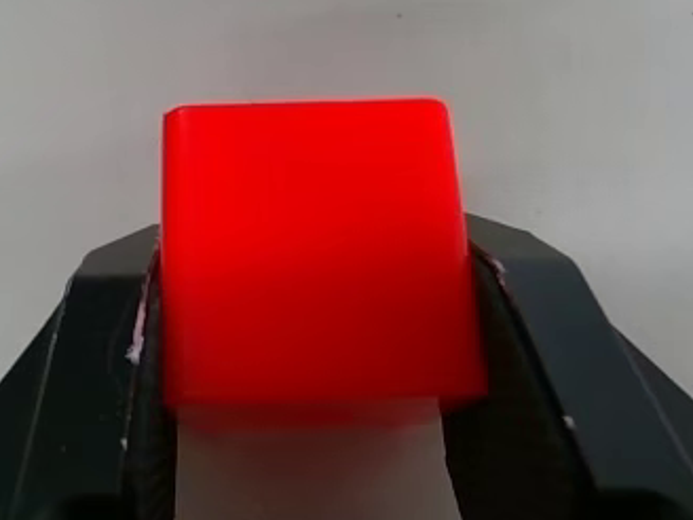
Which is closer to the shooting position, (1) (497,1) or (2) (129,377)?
(2) (129,377)

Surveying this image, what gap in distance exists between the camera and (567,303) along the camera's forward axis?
7.5cm

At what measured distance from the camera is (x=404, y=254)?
0.08m

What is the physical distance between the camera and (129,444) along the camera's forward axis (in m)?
0.06

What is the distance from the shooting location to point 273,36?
0.11 meters

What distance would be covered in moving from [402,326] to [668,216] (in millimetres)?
52

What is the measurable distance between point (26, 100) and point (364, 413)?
62 millimetres

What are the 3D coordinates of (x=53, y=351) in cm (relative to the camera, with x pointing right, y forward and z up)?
(-2.4, 6.7, -0.8)

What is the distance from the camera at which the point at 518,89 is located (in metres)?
0.12

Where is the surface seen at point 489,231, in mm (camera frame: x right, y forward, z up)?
(15, 90, 3)

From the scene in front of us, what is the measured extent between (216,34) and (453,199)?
0.05m

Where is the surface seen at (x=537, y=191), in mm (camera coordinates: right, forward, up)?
(24, 111, 9)

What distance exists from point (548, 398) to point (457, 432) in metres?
0.02

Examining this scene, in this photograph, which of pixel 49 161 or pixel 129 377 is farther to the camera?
pixel 49 161

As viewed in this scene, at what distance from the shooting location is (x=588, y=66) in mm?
118

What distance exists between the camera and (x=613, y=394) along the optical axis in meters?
0.07

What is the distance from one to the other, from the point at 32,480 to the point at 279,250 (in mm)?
30

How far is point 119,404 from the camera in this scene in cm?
6.3

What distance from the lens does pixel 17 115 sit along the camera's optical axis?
10.6 cm

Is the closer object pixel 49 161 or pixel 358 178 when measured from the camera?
pixel 358 178
